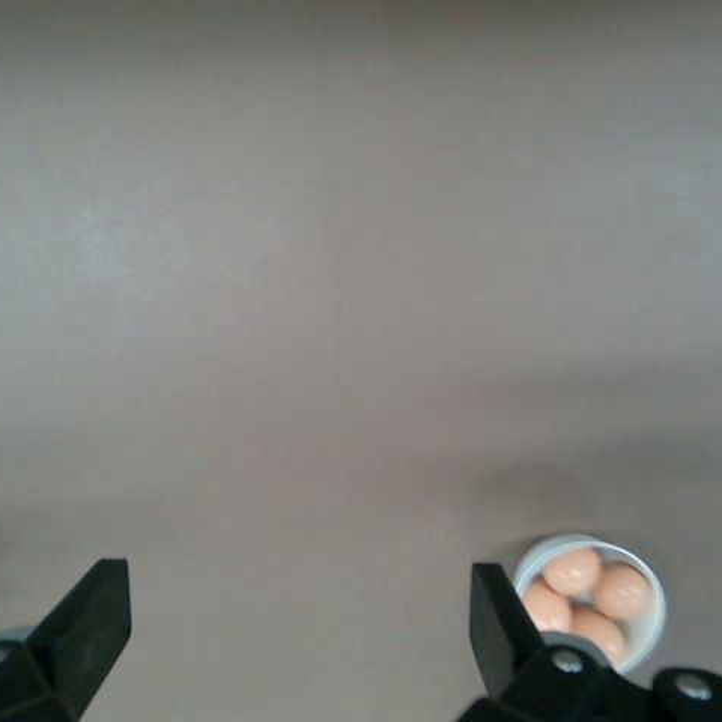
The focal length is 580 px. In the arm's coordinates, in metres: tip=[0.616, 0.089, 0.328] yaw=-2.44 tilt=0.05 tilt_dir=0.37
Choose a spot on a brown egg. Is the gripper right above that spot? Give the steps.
Brown egg: pixel (621, 593)
Going straight down, the gripper lands at: (345, 394)
Offset right in the picture ≈ 0.223 m
Offset up in the picture ≈ -0.157 m
Picture right, in the arm's axes = (cos(yaw), sin(yaw)) = (cos(-2.44), sin(-2.44)) = (-0.764, -0.645)
Picture up, in the arm's axes = (-sin(yaw), cos(yaw)) = (0.645, -0.764)
Move = offset right × picture right + offset up × picture up = 0.223 × (-0.764, -0.645) + (-0.157) × (0.645, -0.764) = (-0.272, -0.024) m
Target = tip + move = (0.616, 0.089) + (-0.272, -0.024) = (0.344, 0.065) m
Distance to move = √((-0.272)² + (-0.024)²) = 0.273 m
Lined up (within 0.02 m)? 0.273 ≥ 0.02, so no
